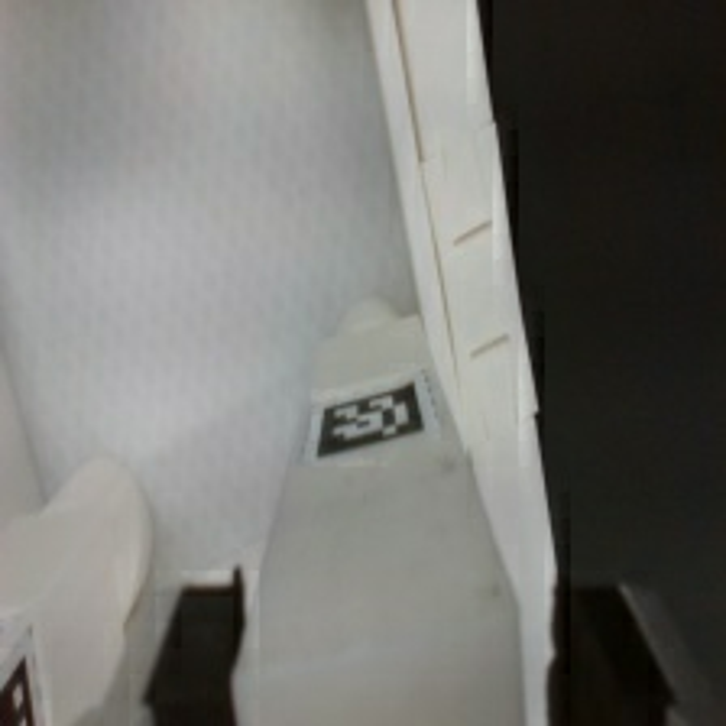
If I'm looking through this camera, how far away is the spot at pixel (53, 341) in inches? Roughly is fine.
In this image, the depth of the spot at pixel (53, 341) is roughly 7 in.
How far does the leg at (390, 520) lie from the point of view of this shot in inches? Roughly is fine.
The leg at (390, 520) is at a depth of 3 in.
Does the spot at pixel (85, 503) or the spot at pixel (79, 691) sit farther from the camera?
Comparing the spot at pixel (85, 503) with the spot at pixel (79, 691), the object at greater depth is the spot at pixel (85, 503).
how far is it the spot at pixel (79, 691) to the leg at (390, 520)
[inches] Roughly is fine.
The segment joining the spot at pixel (79, 691) and the leg at (390, 520) has a length of 4 in.
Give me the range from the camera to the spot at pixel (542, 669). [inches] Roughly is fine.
In this image, the depth of the spot at pixel (542, 669) is roughly 7 in.
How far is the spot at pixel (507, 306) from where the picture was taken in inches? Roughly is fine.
Judging by eye, the spot at pixel (507, 306) is 6 in from the camera.
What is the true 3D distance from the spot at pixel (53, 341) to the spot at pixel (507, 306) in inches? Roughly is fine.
The actual distance between the spot at pixel (53, 341) and the spot at pixel (507, 306) is close to 6 in.
